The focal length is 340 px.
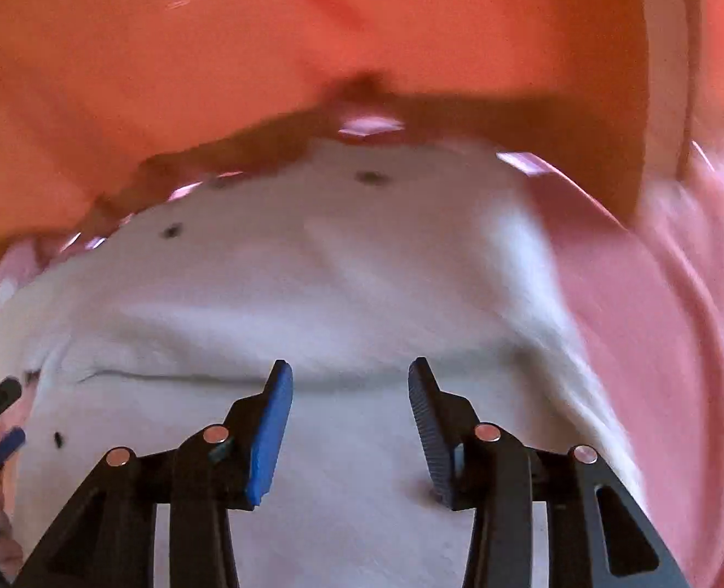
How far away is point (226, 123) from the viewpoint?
0.254m

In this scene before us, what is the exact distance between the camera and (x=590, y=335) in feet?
0.604

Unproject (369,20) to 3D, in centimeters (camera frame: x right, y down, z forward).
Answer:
(0.9, -20.6, 19.2)

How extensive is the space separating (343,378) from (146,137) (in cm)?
28.2

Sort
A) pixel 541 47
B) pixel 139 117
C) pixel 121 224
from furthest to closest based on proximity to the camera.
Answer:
pixel 121 224 > pixel 139 117 > pixel 541 47

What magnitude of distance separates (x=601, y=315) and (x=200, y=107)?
0.356 metres

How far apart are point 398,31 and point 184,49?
0.562 ft

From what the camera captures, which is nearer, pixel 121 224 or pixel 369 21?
pixel 369 21

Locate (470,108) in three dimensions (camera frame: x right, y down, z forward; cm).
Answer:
(9.0, -15.0, 23.4)

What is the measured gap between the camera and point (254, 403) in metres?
0.095

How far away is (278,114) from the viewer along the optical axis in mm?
257

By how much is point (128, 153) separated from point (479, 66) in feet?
1.078

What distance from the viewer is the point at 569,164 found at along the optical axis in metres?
0.236

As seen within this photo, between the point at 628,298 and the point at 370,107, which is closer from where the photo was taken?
the point at 628,298

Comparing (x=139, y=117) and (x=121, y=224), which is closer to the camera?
(x=139, y=117)

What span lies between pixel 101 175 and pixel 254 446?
0.344 m

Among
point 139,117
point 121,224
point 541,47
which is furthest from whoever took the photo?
point 121,224

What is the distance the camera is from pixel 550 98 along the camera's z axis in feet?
0.670

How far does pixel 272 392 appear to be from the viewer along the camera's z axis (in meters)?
0.101

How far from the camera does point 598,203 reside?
0.232 metres

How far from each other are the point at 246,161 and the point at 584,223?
1.026ft

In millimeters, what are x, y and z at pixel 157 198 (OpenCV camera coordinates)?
(-225, -104, 310)

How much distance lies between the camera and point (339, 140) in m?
0.290
